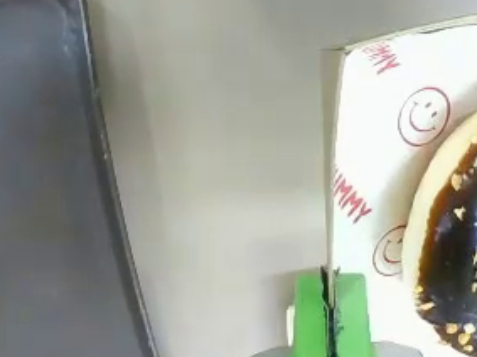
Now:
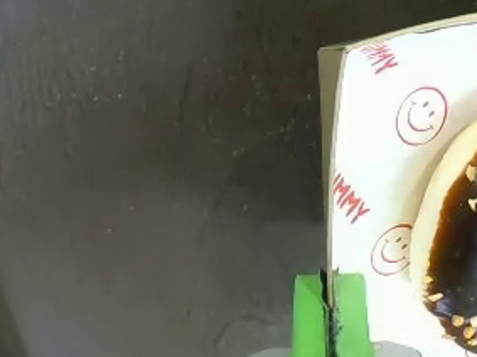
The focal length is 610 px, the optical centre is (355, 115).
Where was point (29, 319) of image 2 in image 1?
out of view
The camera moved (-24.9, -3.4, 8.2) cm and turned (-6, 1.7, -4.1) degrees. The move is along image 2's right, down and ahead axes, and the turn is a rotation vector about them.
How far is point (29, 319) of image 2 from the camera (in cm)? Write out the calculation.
In image 1: out of view, so can't triangulate
Estimated depth ≈ 23.2 cm
